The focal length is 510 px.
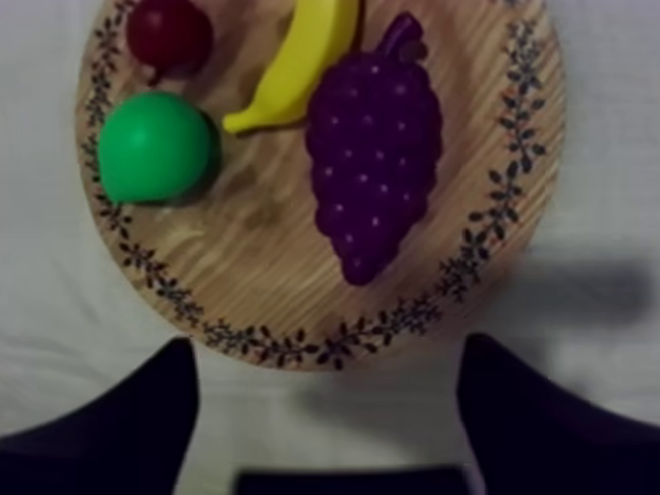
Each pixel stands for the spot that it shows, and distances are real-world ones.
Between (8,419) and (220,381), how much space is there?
0.316 meters

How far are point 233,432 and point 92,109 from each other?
0.859 feet

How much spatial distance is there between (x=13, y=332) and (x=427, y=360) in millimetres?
394

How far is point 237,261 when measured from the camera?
0.325m

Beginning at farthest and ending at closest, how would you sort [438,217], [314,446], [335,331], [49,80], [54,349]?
[54,349] → [49,80] → [314,446] → [335,331] → [438,217]

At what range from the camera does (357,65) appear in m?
0.232

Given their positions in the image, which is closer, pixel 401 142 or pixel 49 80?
pixel 401 142

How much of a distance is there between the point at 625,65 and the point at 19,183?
0.472 meters

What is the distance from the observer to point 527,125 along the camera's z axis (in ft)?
0.811

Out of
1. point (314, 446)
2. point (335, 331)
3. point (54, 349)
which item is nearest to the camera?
point (335, 331)

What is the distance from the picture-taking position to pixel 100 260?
1.219 feet

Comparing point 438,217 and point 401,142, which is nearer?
point 401,142

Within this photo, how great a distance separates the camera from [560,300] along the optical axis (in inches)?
10.49

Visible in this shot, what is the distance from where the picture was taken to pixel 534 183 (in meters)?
0.250

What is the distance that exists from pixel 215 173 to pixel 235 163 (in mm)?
16

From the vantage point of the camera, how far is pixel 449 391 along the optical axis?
29.6 cm

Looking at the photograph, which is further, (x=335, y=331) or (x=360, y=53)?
(x=335, y=331)

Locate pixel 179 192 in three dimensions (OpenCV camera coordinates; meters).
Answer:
(-0.092, -0.034, 0.303)

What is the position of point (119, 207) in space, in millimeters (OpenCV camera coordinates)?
(-151, -29, 343)

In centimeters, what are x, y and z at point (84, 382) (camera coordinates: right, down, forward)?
(-21.6, 11.9, 40.2)

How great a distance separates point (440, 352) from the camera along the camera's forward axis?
295 mm

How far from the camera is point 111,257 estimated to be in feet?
1.204

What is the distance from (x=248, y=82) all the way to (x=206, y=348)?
0.184 metres
